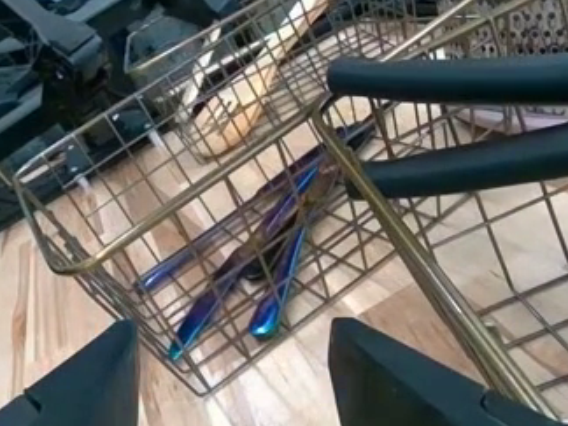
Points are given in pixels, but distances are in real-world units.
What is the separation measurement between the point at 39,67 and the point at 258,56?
25.9 centimetres

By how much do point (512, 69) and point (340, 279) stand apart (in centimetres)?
19.0

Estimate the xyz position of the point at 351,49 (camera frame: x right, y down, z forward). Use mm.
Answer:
(72, -184, 675)

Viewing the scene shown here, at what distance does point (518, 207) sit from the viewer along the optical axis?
0.332 meters

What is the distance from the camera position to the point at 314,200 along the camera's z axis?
1.402 ft

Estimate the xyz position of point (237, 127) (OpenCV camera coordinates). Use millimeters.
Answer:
(-52, -90, 605)

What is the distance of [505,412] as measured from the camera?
0.071 m

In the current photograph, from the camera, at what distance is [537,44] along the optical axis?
1.129 feet

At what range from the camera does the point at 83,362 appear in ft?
0.260

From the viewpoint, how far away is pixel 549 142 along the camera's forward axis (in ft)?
0.670

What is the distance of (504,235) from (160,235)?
0.281m

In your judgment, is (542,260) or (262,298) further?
(262,298)

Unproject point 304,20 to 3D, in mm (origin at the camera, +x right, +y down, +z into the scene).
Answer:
(19, -214, 653)

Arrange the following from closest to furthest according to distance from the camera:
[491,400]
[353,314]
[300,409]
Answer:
[491,400], [300,409], [353,314]

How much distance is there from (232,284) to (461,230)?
0.484 ft

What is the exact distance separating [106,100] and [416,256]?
585mm

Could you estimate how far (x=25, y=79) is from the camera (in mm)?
1072

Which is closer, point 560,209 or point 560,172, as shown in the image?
point 560,172

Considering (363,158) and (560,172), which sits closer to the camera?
(560,172)

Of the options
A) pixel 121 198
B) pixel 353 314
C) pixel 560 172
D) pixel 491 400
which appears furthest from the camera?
pixel 121 198

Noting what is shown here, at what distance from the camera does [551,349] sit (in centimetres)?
26.1

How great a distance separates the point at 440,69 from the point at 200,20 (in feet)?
1.448

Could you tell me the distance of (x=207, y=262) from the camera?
0.424 metres
